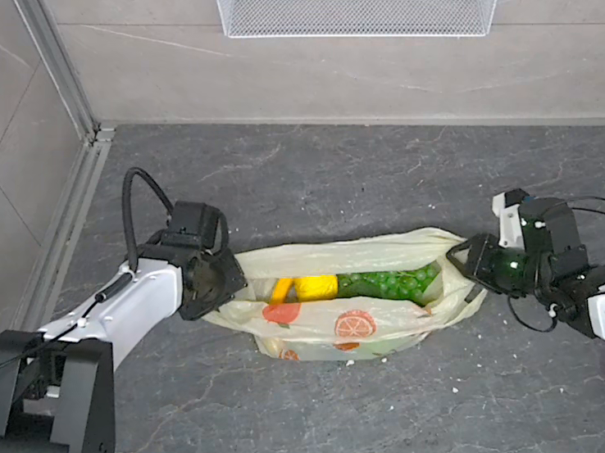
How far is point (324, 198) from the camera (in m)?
1.110
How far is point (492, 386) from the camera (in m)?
0.890
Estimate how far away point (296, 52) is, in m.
1.142
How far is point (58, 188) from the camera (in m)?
1.183
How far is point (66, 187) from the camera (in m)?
1.198
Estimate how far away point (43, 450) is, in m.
0.449
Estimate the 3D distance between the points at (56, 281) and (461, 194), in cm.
73.4
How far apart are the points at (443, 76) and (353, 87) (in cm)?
17.8
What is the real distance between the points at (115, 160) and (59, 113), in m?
0.151
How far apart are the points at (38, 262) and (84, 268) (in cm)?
13.5
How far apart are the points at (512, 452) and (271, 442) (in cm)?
33.7
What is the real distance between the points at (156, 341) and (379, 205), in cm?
44.7
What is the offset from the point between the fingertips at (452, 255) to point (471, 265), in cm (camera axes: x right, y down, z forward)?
0.7, -0.1, -10.5
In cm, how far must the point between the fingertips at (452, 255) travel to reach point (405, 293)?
10.6
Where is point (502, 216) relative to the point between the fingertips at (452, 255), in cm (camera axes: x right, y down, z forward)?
6.0, -6.4, -6.1
